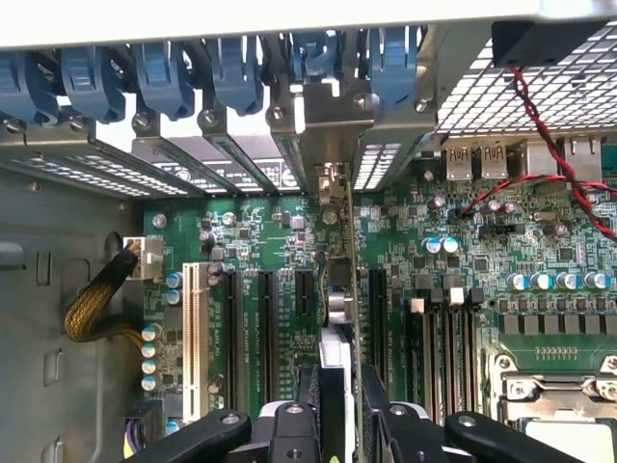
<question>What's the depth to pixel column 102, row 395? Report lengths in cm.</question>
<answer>roughly 19.4 cm</answer>
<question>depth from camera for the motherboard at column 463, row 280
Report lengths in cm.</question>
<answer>roughly 21.0 cm</answer>
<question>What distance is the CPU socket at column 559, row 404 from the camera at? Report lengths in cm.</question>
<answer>roughly 19.8 cm</answer>
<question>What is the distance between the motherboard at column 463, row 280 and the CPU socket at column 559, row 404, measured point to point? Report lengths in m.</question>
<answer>roughly 0.080 m</answer>
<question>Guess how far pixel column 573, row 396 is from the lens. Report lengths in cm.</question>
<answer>roughly 19.8 cm</answer>
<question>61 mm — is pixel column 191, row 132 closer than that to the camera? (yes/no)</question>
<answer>no</answer>
